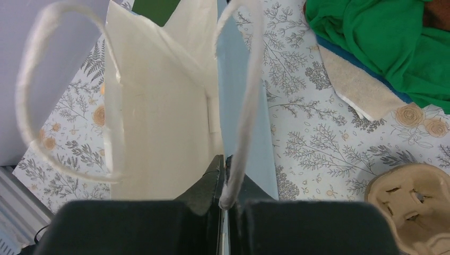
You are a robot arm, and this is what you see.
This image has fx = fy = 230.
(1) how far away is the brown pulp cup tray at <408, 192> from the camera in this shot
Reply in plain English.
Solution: From the lens, the brown pulp cup tray is about 33.3 cm away.
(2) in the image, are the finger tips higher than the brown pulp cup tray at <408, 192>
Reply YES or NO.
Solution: YES.
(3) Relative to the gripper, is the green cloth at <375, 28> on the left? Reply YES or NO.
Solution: NO.
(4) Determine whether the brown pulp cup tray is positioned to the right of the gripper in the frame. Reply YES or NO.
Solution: YES.
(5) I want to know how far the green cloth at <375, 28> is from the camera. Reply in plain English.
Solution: Relative to the camera, the green cloth at <375, 28> sits at a depth of 29.9 cm.
